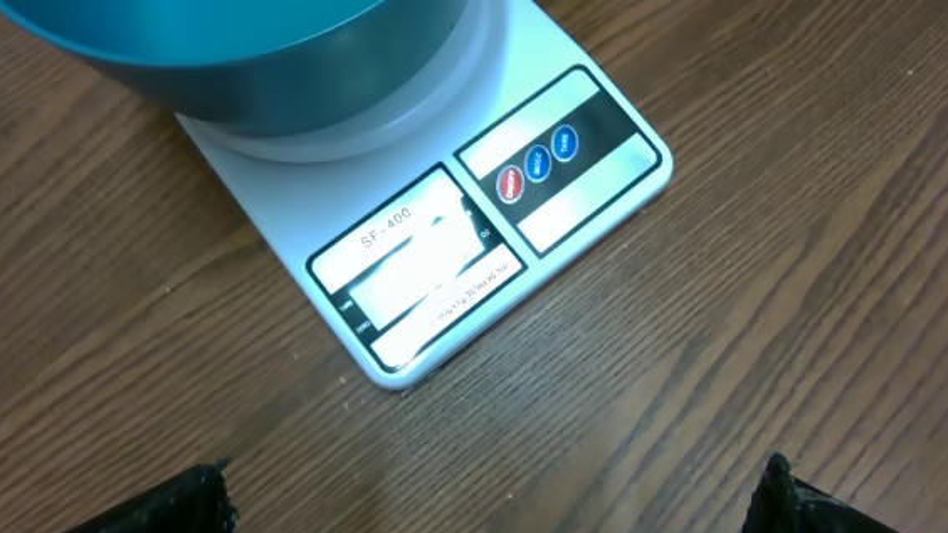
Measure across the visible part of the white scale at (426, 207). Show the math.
True size ≈ 15.0 cm
Edges: (282, 262), (574, 43)
Size in the image = √((574 - 282)² + (262 - 43)²) = 365 px
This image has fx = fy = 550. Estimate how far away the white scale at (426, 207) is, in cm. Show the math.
Depth = focal length · true size / size in the image = 550 · 15.0 / 365 = 22.6 cm
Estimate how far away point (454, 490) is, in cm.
20.7
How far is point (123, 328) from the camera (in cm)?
22.7
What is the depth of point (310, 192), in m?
0.22
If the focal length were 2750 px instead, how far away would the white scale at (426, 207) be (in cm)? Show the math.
Depth = focal length · true size / size in the image = 2750 · 15.0 / 365 = 113.0 cm
